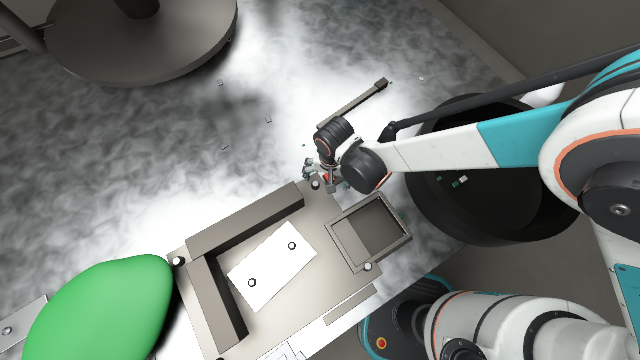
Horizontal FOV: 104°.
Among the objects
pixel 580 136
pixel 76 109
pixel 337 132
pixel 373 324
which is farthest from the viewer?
pixel 373 324

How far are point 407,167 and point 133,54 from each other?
1.082 m

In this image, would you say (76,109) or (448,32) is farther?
(448,32)

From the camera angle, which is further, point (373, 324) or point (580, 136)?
point (373, 324)

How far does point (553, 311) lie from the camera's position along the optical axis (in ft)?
1.645

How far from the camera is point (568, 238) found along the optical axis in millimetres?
1619

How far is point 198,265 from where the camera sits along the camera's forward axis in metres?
0.619

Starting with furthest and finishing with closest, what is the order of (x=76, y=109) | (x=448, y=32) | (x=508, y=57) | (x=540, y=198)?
(x=508, y=57) → (x=448, y=32) → (x=76, y=109) → (x=540, y=198)

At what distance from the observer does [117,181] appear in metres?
0.817

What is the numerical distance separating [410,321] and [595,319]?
0.669m

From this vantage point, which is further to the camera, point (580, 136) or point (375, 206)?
point (375, 206)

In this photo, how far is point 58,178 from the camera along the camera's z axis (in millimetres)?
818

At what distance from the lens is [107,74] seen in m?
0.910

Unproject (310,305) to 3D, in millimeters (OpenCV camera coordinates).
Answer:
(-25, 334, 666)

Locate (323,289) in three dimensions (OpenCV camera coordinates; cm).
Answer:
(1.0, 29.8, 68.1)

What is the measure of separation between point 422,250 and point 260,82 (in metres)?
0.831

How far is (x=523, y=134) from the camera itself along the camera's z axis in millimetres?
258

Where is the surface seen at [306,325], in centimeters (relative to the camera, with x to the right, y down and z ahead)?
(-3.5, 37.7, 64.9)

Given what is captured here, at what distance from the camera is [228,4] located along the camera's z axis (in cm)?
105.6

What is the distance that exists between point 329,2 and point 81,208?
1255 millimetres

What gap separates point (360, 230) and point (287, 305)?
29.1cm

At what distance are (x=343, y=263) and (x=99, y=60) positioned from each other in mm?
1133

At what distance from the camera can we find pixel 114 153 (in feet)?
2.802
